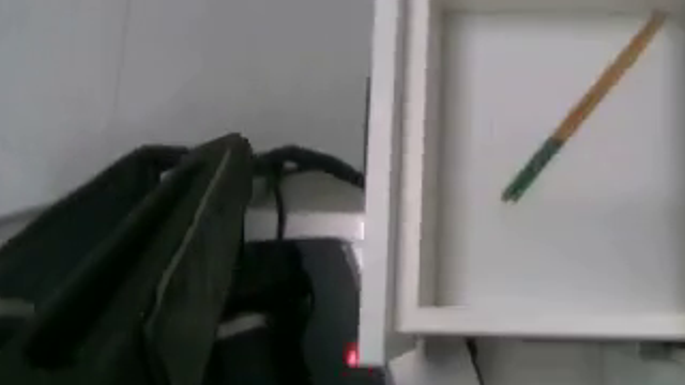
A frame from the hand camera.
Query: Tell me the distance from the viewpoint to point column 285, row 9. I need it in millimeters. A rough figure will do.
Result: 1170
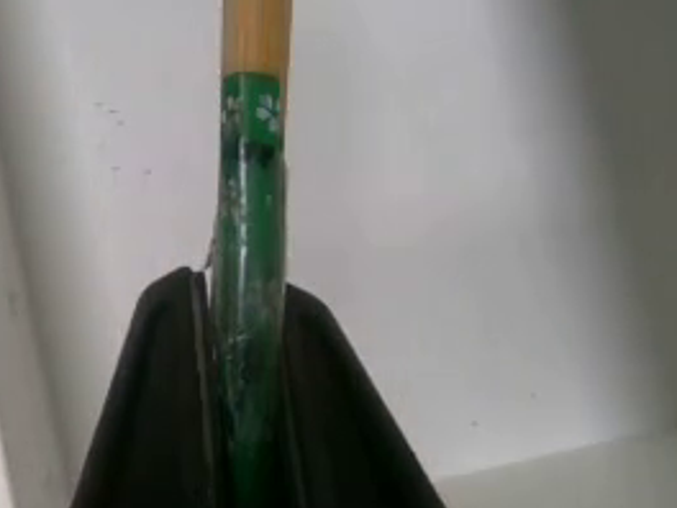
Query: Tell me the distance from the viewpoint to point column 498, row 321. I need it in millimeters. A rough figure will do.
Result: 386
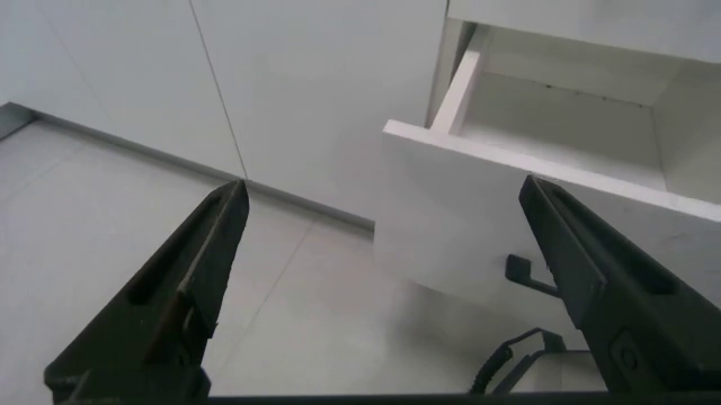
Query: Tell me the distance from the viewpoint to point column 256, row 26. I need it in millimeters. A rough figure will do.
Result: 560
